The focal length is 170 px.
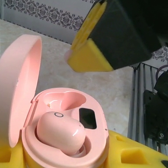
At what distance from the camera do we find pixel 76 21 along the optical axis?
754 mm

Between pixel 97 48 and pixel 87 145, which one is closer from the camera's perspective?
pixel 87 145

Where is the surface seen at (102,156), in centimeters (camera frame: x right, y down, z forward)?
(0.7, 2.9, 7.1)

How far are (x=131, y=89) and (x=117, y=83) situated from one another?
5.2 centimetres

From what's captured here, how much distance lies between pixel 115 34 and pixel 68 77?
0.416m

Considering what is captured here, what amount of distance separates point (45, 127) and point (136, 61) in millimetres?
105

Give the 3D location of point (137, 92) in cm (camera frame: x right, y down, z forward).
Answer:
(17.2, 2.8, 58.0)

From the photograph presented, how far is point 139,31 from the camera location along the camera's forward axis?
0.460ft

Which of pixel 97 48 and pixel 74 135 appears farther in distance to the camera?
pixel 97 48

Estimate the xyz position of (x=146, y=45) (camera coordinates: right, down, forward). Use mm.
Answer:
(51, -32, 146)

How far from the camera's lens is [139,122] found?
1.568 ft

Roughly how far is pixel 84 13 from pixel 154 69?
383mm

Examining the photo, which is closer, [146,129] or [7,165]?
[7,165]

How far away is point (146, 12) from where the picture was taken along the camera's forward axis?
136 millimetres

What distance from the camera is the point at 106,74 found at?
24.39 inches

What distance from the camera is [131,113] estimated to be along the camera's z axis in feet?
1.640

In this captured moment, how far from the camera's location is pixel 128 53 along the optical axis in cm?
14.3

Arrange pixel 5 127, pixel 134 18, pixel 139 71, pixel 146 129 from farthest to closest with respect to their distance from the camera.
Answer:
pixel 139 71 > pixel 146 129 > pixel 134 18 > pixel 5 127

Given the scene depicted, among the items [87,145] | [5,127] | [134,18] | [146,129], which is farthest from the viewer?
[146,129]

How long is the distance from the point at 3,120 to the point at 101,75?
1.850ft

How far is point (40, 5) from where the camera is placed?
0.755 meters

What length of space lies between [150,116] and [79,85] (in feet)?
0.696

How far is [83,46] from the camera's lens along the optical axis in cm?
14.1
